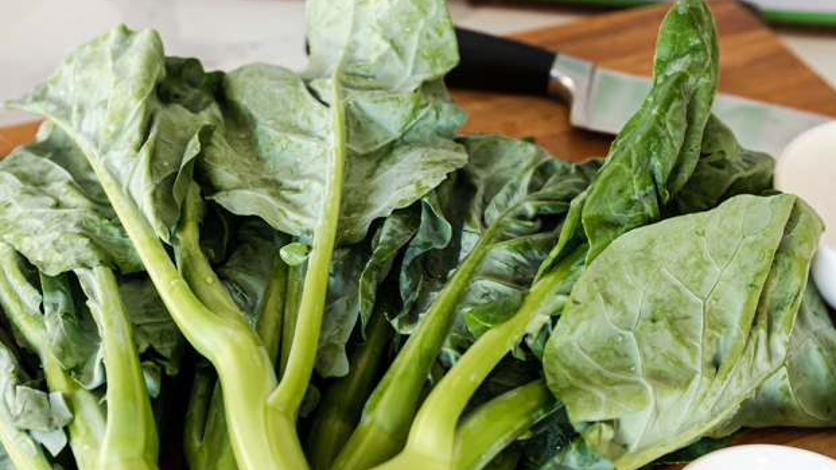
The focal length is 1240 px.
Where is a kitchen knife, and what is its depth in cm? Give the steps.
Location: (605, 90)
Opposite edges: (461, 58), (823, 121)
Apparent span = sqrt((823 - 461)^2 + (121 - 58)^2) = 367 px
Real span: about 14.3 cm
Depth = focal length * real span / apparent span = 1240 * 14.3 / 367 = 48.3 cm
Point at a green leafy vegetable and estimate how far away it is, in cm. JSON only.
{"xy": [303, 323], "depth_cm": 33.8}
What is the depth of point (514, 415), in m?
0.330
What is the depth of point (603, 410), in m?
0.315
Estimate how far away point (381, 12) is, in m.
0.407
